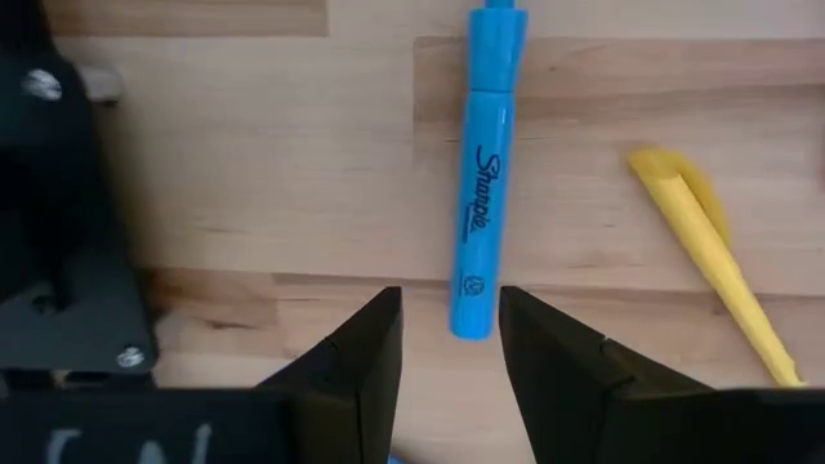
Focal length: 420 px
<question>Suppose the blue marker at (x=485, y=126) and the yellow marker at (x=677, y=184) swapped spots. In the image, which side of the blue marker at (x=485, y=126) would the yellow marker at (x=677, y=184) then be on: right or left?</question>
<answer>left</answer>
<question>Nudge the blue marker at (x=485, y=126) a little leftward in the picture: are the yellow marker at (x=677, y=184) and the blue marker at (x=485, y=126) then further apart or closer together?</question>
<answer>further apart</answer>
